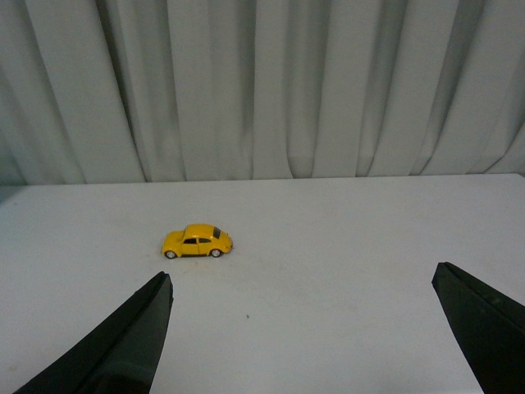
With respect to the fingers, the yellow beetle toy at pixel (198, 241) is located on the left.
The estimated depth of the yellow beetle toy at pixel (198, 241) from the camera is 0.473 m.
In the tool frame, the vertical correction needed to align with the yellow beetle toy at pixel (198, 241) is 0.218 m down.
